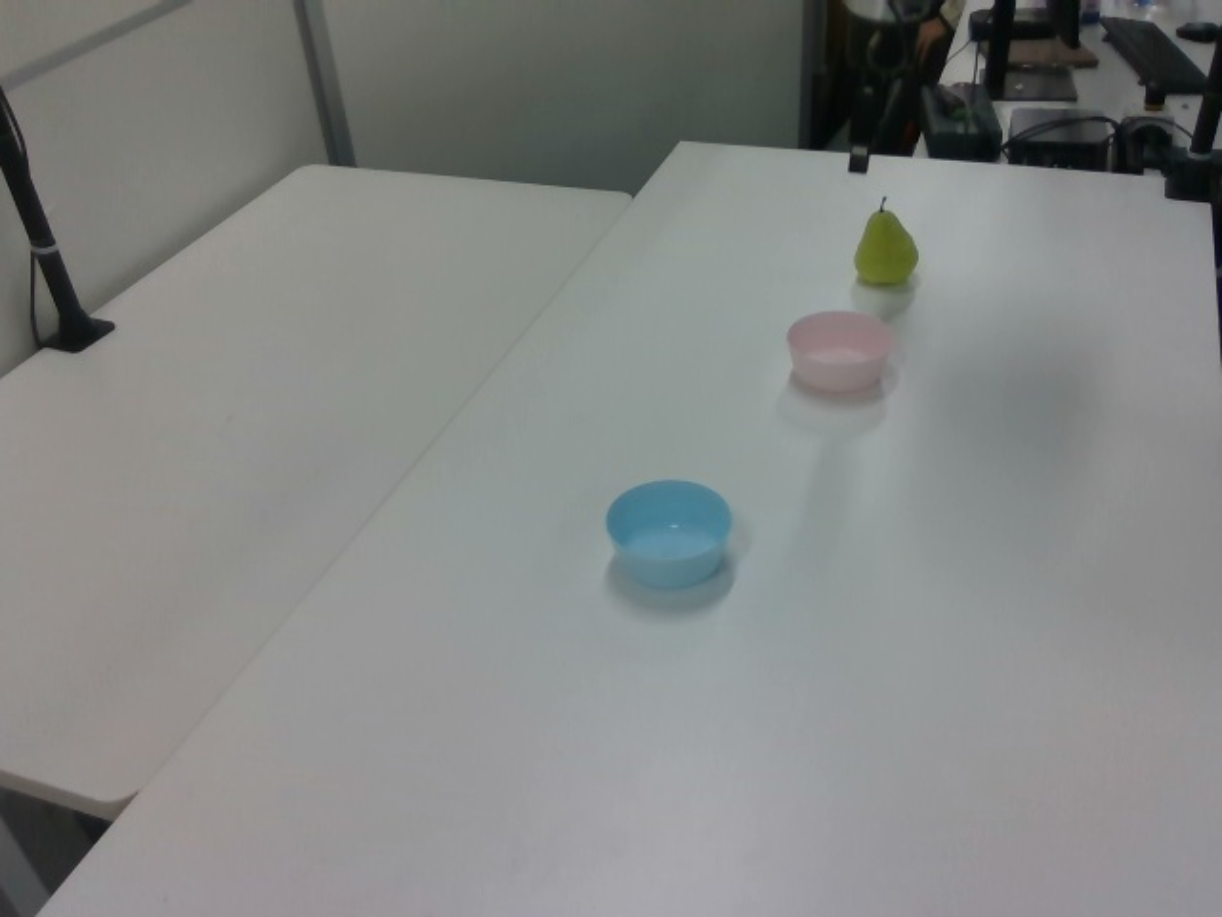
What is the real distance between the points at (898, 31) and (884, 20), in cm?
1.8
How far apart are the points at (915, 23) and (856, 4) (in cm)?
6.9
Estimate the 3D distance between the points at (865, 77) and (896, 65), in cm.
3.3
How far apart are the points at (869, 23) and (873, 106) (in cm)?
8.4
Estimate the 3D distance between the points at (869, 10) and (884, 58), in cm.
5.5
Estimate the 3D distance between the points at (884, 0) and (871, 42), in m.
0.048
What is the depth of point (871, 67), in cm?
124.3
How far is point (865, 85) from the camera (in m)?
1.256
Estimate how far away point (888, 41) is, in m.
1.222
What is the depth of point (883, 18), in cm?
121.4
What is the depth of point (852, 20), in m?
1.236
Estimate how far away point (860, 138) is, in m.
1.260
